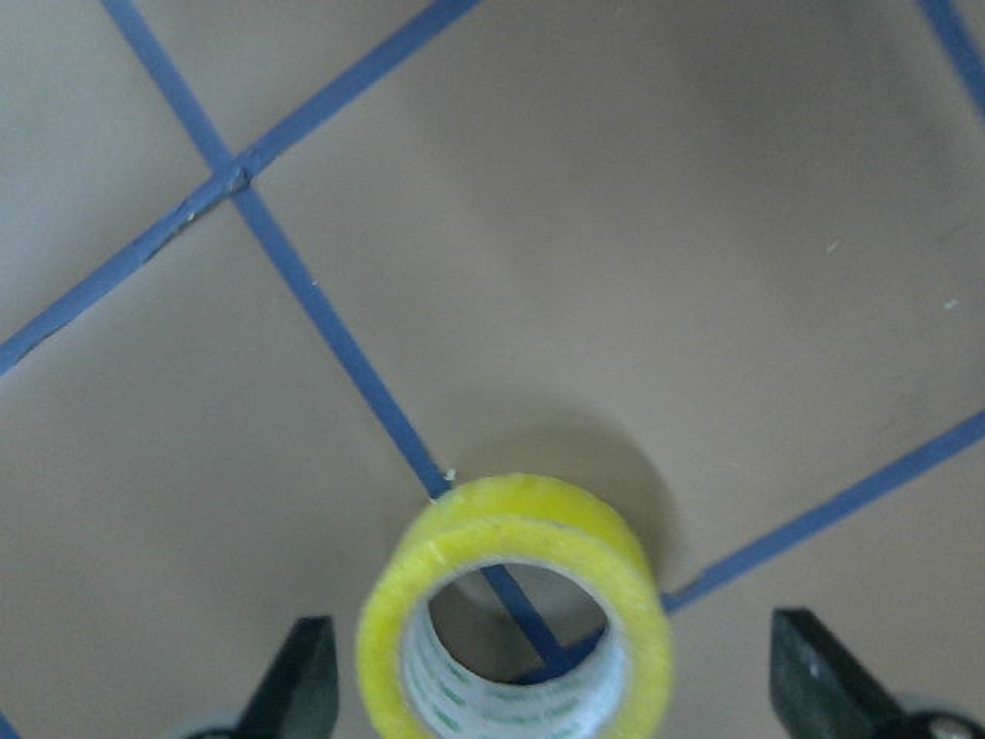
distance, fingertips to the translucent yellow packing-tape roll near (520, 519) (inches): 3.2
